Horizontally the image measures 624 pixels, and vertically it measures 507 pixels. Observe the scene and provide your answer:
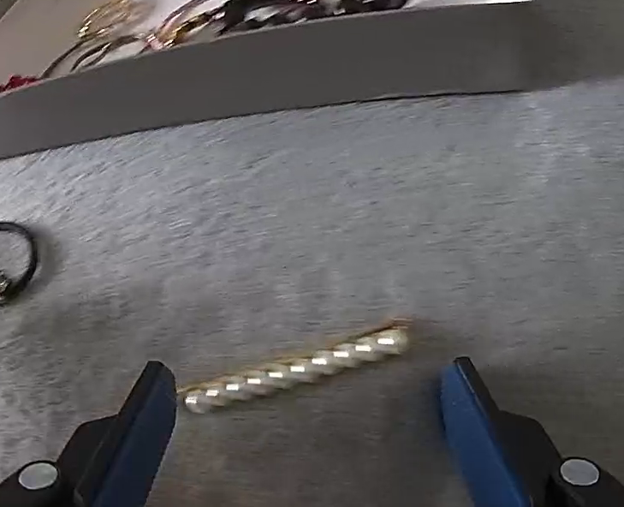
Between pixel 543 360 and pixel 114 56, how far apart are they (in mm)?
240

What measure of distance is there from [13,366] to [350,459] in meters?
0.109

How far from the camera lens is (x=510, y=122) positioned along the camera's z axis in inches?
6.40

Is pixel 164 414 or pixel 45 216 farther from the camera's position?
pixel 45 216

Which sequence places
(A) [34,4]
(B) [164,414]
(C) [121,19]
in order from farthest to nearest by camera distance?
(A) [34,4]
(C) [121,19]
(B) [164,414]

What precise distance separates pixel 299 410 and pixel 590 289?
80 millimetres

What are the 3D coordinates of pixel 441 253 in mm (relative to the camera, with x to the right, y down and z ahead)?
(35, 0, 140)

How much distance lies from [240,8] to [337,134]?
0.094 m

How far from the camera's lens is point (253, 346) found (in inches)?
5.31

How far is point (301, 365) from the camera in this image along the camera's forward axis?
0.126 m

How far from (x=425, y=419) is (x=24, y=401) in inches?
4.50

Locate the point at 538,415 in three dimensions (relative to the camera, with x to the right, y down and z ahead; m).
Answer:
(0.052, 0.037, 0.108)

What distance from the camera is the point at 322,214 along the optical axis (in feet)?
0.512

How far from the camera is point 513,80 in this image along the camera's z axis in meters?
0.167

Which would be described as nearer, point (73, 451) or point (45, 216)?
point (73, 451)

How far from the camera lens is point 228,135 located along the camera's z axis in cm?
18.6

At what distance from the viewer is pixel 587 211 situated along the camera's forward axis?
13.7 cm

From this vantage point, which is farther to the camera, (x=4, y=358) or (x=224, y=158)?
(x=224, y=158)

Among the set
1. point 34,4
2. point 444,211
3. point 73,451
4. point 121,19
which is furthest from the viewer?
point 34,4

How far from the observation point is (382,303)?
0.442 feet

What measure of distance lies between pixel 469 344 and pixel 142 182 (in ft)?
0.408

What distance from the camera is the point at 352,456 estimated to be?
0.113m

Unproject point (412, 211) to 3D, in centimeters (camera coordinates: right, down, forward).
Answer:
(2.9, -1.2, 15.0)
